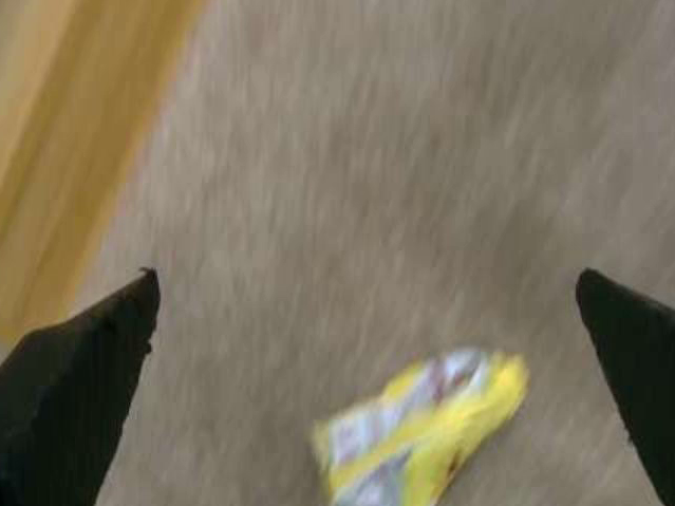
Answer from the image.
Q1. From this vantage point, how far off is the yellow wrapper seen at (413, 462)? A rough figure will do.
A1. ~10 inches

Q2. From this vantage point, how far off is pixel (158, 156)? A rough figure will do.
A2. ~17 inches

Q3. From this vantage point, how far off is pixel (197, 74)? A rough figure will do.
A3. ~17 inches

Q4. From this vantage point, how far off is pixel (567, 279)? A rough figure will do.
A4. ~9 inches

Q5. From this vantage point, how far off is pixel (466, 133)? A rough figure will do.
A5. ~11 inches

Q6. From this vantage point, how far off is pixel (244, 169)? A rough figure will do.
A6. ~15 inches

